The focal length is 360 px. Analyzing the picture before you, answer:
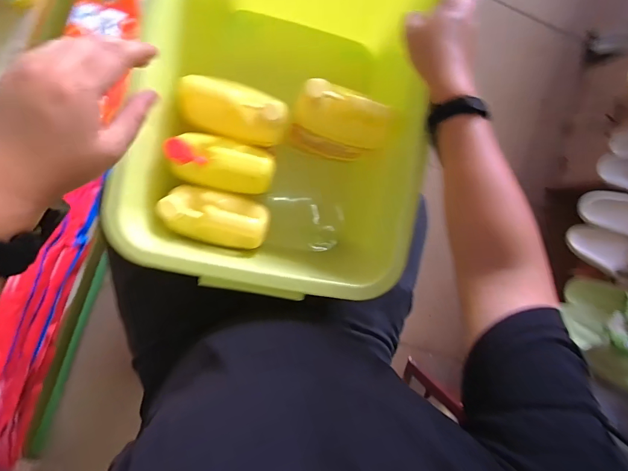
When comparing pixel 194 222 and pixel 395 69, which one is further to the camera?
pixel 395 69

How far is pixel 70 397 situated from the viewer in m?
1.056

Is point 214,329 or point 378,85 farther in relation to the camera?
point 378,85

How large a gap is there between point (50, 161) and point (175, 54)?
0.299 metres

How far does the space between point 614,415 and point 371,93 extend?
2.703ft

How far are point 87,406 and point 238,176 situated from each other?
1.012m

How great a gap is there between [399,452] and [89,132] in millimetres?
315

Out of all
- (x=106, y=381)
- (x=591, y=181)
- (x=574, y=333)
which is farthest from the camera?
(x=106, y=381)

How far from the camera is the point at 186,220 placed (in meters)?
0.479

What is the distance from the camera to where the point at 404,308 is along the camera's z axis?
62.3 cm

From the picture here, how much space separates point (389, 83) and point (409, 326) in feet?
2.730

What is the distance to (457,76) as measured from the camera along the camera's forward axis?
421mm

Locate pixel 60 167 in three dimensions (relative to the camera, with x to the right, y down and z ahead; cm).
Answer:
(-17.8, -4.8, 25.3)

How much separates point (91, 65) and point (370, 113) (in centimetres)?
34.0

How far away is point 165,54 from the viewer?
0.469 m

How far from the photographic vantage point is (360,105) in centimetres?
49.3

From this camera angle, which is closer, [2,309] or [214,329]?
[214,329]

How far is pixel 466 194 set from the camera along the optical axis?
391 millimetres

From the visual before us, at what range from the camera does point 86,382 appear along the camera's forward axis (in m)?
1.094

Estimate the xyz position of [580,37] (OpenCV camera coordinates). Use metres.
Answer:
(0.862, -0.642, 1.167)

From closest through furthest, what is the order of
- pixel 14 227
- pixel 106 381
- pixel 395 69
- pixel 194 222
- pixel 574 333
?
pixel 14 227
pixel 194 222
pixel 395 69
pixel 574 333
pixel 106 381

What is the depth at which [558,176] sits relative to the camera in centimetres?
115.1

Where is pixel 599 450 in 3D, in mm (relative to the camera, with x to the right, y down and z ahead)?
(191, 144, 241)
